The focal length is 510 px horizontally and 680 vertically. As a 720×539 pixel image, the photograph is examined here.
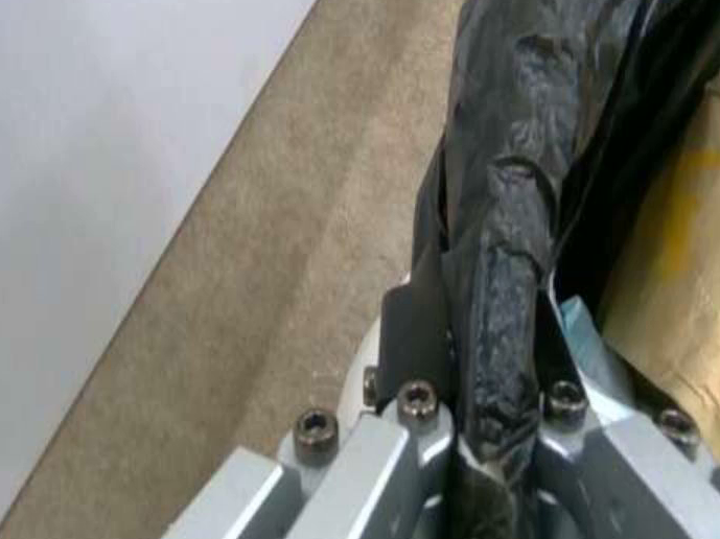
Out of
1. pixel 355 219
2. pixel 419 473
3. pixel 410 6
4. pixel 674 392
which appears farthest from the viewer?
pixel 410 6

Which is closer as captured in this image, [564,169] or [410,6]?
[564,169]

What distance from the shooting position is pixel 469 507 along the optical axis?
88 mm

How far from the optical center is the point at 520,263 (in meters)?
0.096

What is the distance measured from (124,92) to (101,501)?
269 millimetres

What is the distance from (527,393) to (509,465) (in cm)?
1.0

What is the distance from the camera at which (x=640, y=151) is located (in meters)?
0.170

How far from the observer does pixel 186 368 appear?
532 millimetres

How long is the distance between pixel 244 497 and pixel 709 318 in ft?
0.457

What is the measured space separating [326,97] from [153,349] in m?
0.329

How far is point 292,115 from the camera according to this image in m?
0.679

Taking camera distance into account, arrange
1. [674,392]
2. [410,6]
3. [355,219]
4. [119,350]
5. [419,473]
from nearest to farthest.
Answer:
[419,473], [674,392], [119,350], [355,219], [410,6]

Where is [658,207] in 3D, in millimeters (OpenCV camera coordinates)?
(103, -16, 167)

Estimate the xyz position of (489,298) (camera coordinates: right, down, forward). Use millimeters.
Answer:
(24, 4, 94)

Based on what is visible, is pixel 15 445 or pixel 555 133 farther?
pixel 15 445

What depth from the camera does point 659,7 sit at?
0.132m

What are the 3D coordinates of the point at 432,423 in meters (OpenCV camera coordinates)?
(0.013, 0.021, 0.091)

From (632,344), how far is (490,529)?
0.335ft

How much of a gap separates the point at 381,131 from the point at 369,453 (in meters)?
0.627

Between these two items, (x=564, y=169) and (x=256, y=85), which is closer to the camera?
(x=564, y=169)

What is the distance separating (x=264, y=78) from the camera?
0.681 metres

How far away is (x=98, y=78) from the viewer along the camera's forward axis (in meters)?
0.396

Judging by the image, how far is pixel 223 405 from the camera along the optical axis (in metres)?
0.520
